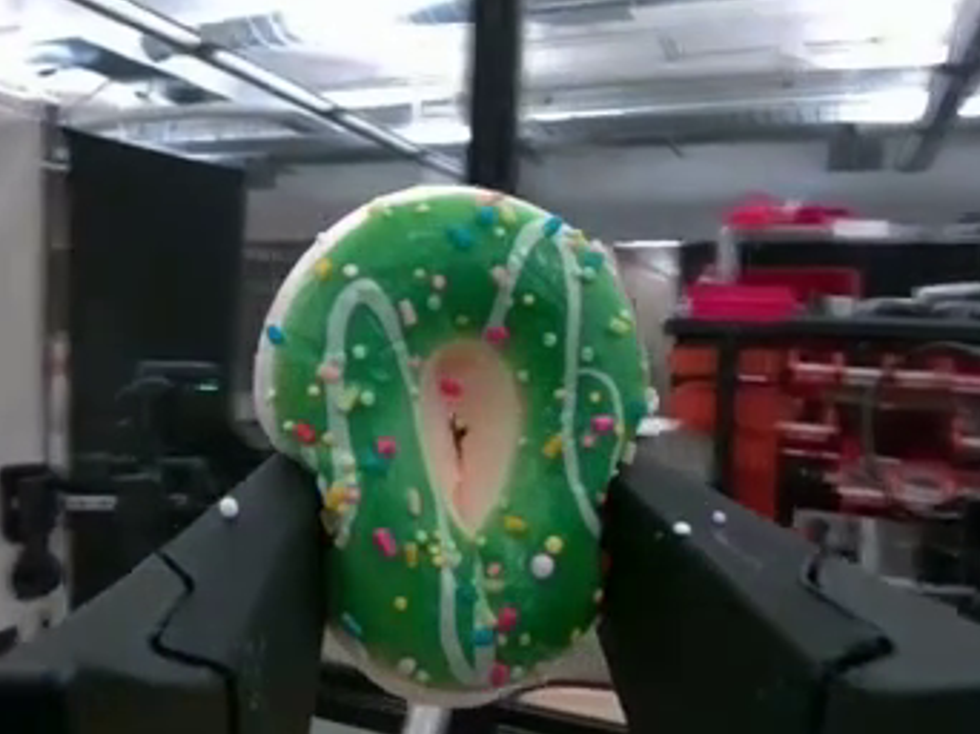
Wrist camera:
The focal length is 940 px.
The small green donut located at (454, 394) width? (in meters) Maybe 0.034 meters.
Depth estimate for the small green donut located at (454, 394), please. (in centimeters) Maybe 9.1 centimeters.
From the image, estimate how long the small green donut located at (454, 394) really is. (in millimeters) 48 millimeters or so.
